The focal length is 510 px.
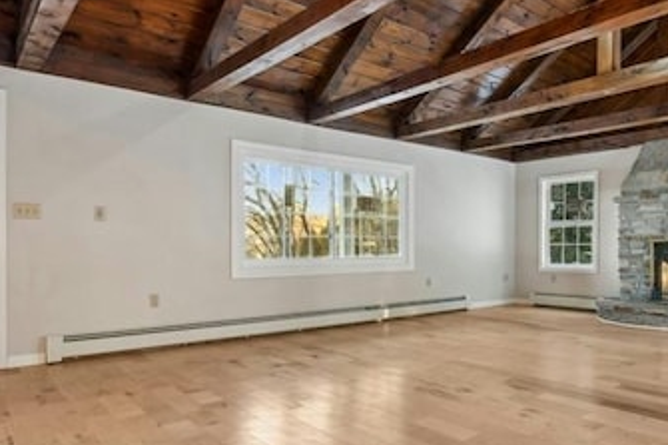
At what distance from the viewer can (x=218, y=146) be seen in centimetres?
551

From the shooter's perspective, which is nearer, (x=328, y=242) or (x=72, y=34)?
(x=72, y=34)

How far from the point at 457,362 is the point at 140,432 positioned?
230 cm

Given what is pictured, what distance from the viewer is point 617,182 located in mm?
6547

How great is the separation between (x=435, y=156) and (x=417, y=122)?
933mm

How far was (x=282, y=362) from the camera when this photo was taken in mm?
4329

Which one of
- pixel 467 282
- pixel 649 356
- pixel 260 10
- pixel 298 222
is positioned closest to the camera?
pixel 649 356

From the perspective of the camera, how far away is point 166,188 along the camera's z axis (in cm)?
522

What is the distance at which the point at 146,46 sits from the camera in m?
5.06

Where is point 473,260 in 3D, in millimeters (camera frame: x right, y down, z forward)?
(2144, 578, 7364)

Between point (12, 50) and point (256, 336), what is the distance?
312 cm

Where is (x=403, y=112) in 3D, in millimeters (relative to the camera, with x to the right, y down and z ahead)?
(951, -1397, 6520)

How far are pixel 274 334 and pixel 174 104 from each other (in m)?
2.47

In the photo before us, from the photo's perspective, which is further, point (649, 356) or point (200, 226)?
point (200, 226)

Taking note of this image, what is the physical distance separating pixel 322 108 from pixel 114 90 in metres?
1.91

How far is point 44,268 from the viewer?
4.71 metres

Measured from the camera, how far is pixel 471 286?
7330 millimetres

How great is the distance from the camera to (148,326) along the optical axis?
5035 mm

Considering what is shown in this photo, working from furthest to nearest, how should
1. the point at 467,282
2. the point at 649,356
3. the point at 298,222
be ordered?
the point at 467,282 > the point at 298,222 > the point at 649,356

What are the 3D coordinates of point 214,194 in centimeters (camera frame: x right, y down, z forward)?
(-111, -26, 545)

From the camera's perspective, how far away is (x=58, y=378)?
4.16 metres

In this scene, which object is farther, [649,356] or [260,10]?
[260,10]

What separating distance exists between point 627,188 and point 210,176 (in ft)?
16.9
